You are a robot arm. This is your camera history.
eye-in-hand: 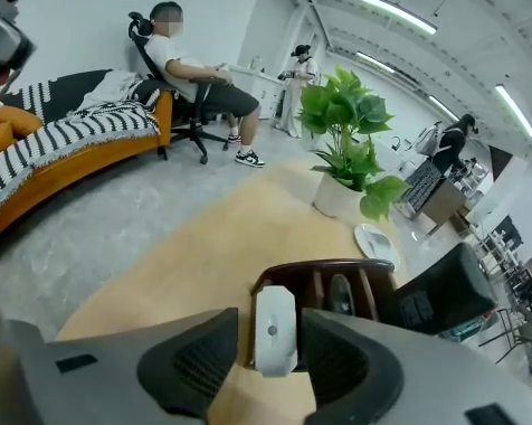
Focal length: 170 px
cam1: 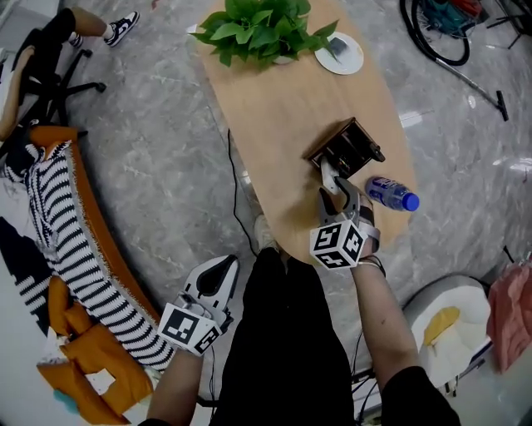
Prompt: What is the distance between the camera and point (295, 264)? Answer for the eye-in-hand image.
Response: 0.17 m

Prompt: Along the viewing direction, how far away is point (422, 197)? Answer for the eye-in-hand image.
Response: 1.82 m

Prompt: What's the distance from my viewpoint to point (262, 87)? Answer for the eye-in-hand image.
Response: 2.05 m

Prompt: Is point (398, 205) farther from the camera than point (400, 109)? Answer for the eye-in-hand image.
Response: Nope

